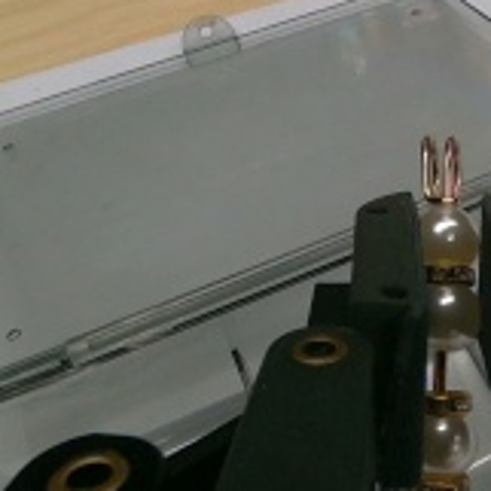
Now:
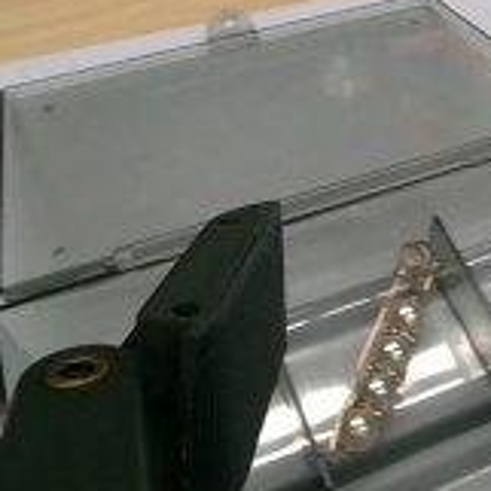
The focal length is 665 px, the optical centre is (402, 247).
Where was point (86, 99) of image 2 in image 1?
[52, 132]
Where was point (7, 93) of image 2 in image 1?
out of view
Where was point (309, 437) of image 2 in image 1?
out of view
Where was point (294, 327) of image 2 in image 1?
hidden
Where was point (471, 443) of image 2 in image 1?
out of view
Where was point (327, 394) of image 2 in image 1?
hidden
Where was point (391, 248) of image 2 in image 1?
hidden
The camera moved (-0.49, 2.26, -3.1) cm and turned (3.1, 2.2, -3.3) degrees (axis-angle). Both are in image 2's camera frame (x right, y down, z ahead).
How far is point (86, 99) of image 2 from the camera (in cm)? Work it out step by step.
Match in image 1: (52, 132)
Lens distortion: small
Without the rotation = (52, 132) rotated by (-3.1, -2.2, 3.3) degrees = (28, 146)
Parallax in x = 28 - 86 = -58 px
Pixels from centre = 28 - 402 = -374 px
Depth = (focal length × move right - pixels from centre × move ahead) / parallax = (665 × (-0.49) - (-374) × (-3.1)) / (-58) = (-325.85 - 1159.4) / (-58) = -1485.25 / (-58) = 25.6 cm
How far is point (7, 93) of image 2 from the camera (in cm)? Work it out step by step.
Match in image 1: out of view, so can't triangulate
Estimated depth ≈ 25.1 cm
